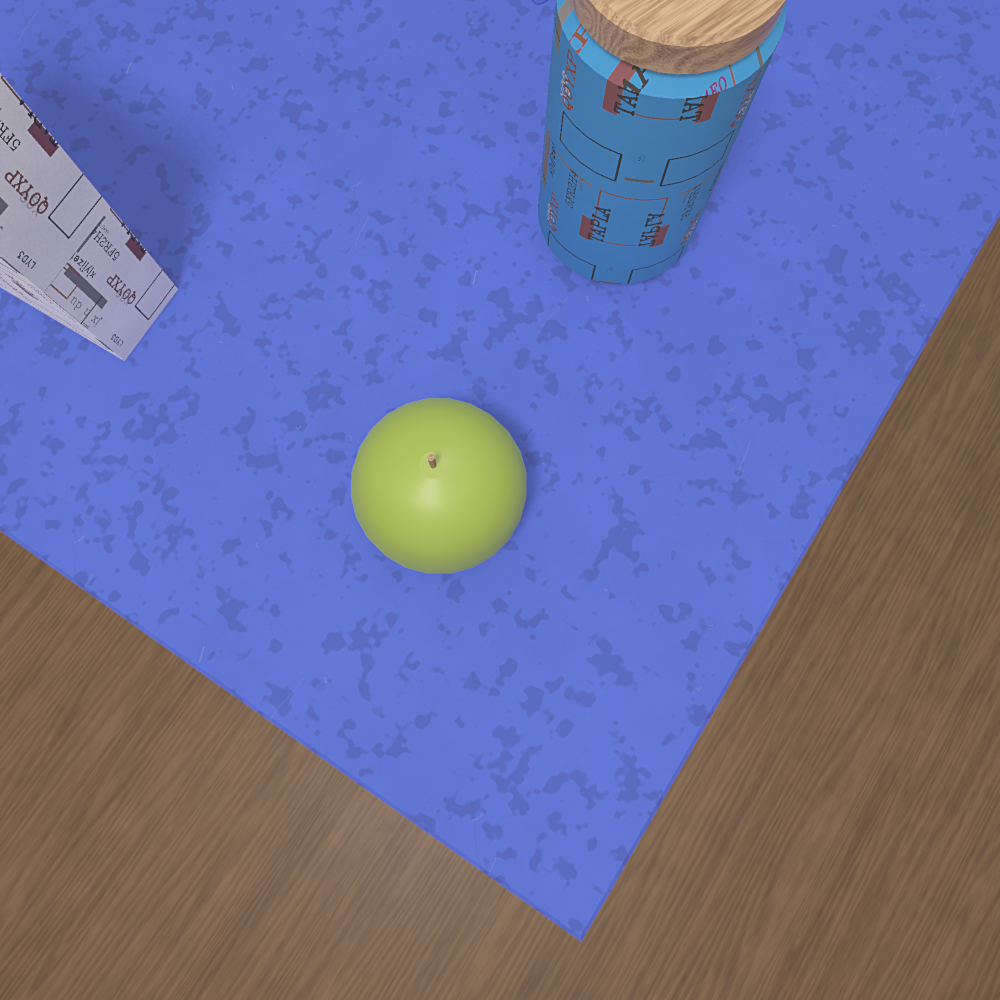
Q1. Compute the depth of the surface at 433,505 in camera coordinates. [mm] Reply in plain English.
A1. Roughly 290mm.

Q2. Which has the larger depth value, the surface at 32,294 or the surface at 928,808? Reply in plain English.
A2. The surface at 928,808, by depth.

Q3. I'd like the distance from the camera to the surface at 368,565. [mm] Reply in plain English.
A3. 348mm from the camera.

Q4. Work out whether the surface at 647,54 or the surface at 465,988 is the more distant one. Reply in plain English.
A4. The surface at 465,988 sits farther back.

Q5. How far off is the surface at 504,375 from whoever took this picture? [mm] Reply in plain English.
A5. Approximately 368mm.

Q6. need distance the surface at 465,988 to the surface at 928,808
[mm] Reply in plain English.
A6. My estimate is 719mm.

